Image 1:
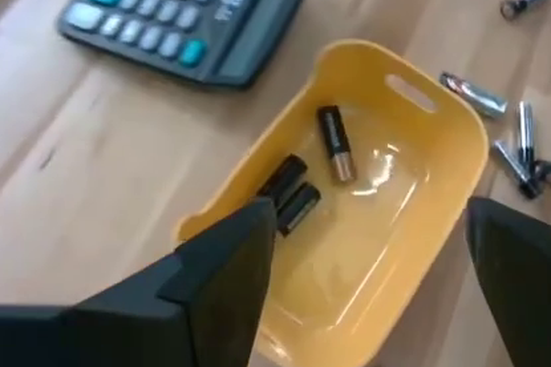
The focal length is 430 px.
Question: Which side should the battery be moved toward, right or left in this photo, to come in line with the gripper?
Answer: left

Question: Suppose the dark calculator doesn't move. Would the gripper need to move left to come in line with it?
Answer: yes

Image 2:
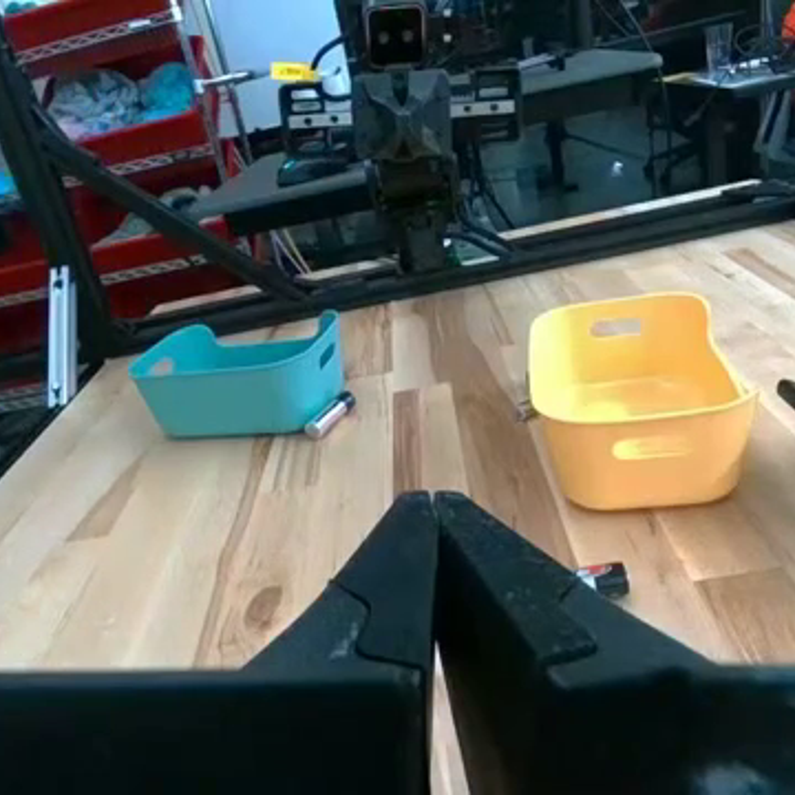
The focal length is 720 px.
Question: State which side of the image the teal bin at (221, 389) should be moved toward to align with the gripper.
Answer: right

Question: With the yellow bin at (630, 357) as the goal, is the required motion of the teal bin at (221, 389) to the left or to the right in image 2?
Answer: right

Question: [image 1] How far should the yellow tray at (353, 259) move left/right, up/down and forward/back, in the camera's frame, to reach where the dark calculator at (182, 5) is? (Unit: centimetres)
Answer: 10.7 left; 15.5 up; 1.7 forward

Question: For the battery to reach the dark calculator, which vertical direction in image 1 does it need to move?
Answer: up

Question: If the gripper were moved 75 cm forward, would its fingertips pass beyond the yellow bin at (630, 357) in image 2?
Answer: yes

